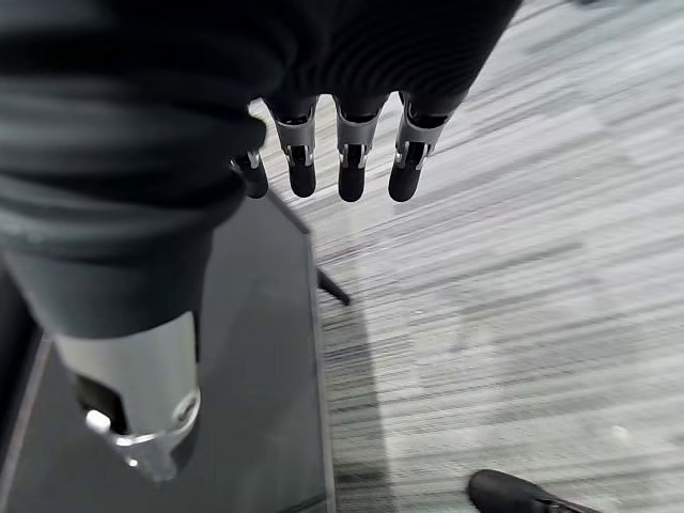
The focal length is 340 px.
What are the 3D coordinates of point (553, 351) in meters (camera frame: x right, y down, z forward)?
(0.367, 0.129, 0.544)

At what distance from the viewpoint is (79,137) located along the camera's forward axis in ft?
0.167

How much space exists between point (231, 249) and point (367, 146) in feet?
0.683

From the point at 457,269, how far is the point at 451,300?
0.065 metres

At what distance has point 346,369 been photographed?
0.693 m

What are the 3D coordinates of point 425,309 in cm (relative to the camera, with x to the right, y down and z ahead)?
(19.9, 7.5, 66.4)

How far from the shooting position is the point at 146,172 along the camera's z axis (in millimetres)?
57

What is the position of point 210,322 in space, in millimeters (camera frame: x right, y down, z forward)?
(-96, 42, 282)

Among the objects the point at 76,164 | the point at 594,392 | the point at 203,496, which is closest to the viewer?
the point at 76,164

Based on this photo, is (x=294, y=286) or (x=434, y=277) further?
(x=434, y=277)

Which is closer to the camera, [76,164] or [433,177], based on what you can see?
[76,164]

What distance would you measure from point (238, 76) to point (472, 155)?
798 mm

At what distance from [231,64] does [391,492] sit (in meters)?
0.668

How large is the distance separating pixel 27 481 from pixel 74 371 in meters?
0.133

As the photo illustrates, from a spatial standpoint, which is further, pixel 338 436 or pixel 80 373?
pixel 338 436

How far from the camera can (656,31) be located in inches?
26.22

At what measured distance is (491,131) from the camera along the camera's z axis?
0.751 metres

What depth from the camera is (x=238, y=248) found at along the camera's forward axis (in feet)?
1.155

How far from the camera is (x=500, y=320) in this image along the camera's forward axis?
59.7cm

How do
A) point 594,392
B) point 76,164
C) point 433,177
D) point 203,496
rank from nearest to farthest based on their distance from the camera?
point 76,164 → point 203,496 → point 594,392 → point 433,177

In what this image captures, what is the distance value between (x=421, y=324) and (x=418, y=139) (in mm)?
561

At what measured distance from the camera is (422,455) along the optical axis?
57.1cm

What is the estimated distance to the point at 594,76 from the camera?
2.269 ft
